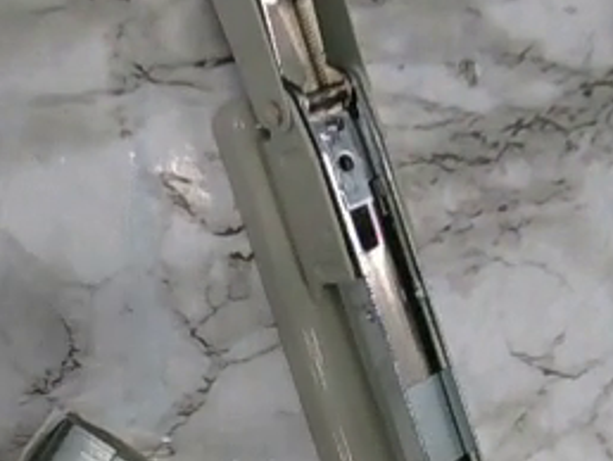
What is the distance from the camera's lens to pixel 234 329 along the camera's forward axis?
0.23m

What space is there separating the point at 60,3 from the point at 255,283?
0.261 feet

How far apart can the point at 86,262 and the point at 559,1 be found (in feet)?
0.51

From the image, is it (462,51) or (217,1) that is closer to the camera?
(217,1)

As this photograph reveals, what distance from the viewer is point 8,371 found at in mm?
203

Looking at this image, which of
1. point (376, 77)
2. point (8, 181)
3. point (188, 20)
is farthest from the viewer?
point (376, 77)

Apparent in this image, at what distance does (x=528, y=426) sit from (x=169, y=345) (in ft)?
0.37

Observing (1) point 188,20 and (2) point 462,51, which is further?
(2) point 462,51

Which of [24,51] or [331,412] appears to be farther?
[331,412]

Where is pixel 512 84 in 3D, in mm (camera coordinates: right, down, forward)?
(56, -39, 274)

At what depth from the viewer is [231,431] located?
228mm

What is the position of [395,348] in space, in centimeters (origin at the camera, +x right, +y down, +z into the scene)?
(2.1, 2.9, 22.7)

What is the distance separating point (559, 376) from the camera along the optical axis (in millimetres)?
279

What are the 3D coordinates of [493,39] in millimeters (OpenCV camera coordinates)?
(50, -51, 272)

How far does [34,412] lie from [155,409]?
1.16 inches

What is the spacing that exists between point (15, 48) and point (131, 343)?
71mm

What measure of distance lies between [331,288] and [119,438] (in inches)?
2.52

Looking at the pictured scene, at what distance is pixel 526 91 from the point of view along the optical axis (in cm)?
27.7

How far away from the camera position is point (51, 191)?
21.0 centimetres

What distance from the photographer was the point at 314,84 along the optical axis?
222mm

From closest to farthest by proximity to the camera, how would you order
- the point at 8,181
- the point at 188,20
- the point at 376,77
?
1. the point at 8,181
2. the point at 188,20
3. the point at 376,77

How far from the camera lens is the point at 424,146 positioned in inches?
10.22

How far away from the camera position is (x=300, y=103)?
0.722ft
